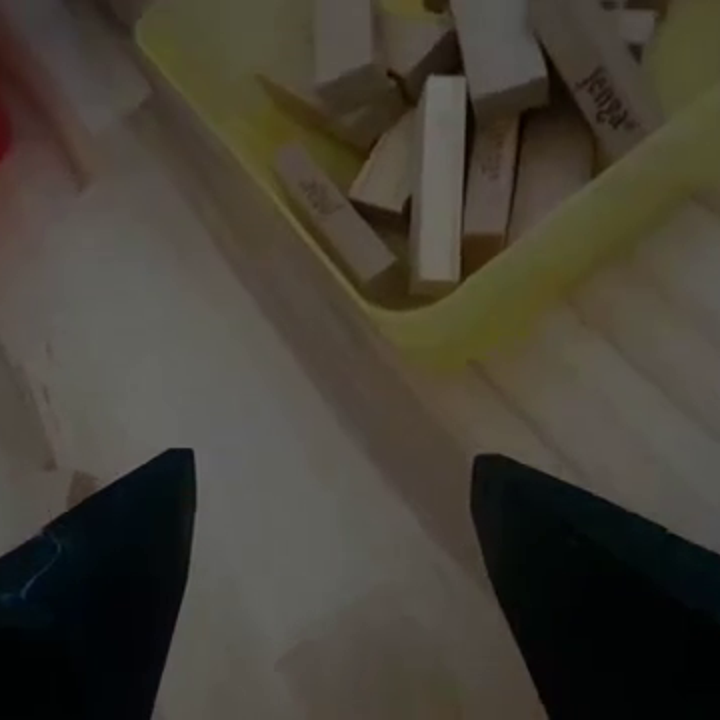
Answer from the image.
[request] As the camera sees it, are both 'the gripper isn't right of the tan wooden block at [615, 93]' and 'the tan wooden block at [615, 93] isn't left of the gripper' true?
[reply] Yes.
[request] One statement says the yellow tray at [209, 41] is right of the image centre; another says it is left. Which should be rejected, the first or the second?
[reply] The first.
